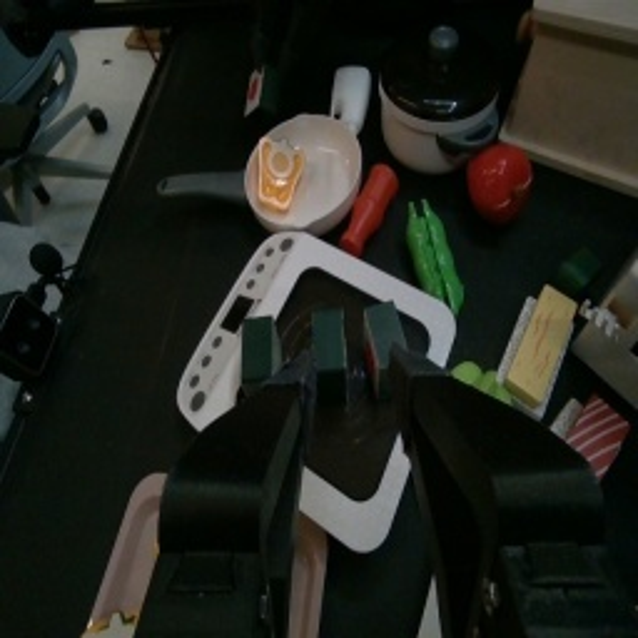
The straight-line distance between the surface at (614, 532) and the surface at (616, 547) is 0.7 cm.
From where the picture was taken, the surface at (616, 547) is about 26.7 cm away.
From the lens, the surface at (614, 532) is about 27.0 cm away.
